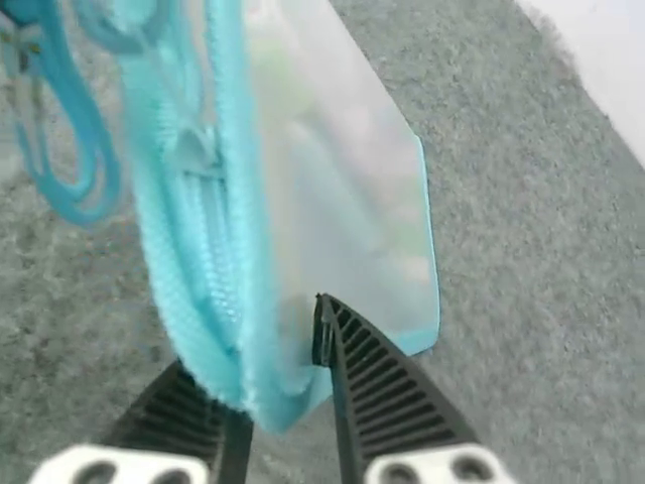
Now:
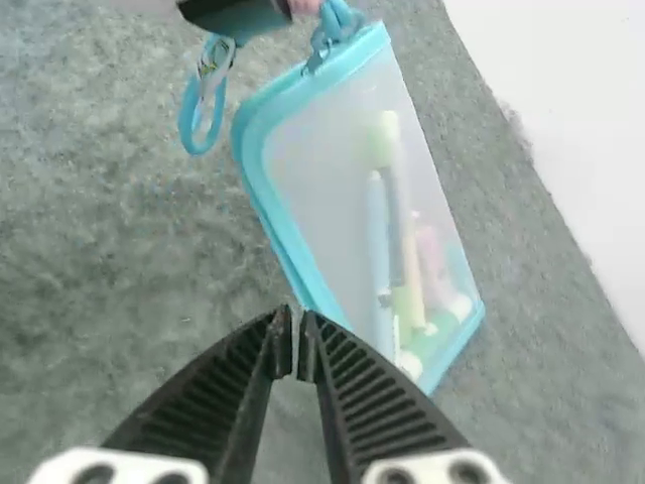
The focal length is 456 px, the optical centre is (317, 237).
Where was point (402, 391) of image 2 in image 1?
on the gripper
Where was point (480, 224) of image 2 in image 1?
[516, 180]
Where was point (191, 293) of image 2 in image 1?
[153, 365]
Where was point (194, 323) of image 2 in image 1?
hidden
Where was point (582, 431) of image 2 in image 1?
out of view
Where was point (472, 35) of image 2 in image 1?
out of view
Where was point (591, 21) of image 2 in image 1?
out of view
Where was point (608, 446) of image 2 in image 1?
out of view
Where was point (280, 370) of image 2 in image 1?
on the gripper
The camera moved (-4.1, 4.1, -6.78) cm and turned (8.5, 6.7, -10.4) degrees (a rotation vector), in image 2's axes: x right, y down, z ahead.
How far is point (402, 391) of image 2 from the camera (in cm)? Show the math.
In image 1: it moves with the camera, so can't triangulate
Depth ≈ 9.4 cm
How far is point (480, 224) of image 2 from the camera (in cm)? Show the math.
In image 1: (516, 180)
Lens distortion: small
Without the rotation = (516, 180) rotated by (-8.5, -6.7, 10.4) degrees = (456, 279)
Parallax in y = 279 - 224 = 55 px
Pixels from centre = 279 - 237 = 42 px
Depth = (focal length × move down - pixels from centre × move ahead) / parallax = (456 × 4.1 - 42 × (-6.78)) / 55 = (1869.6 - (-284.76)) / 55 = 2154.36 / 55 = 39.2 cm
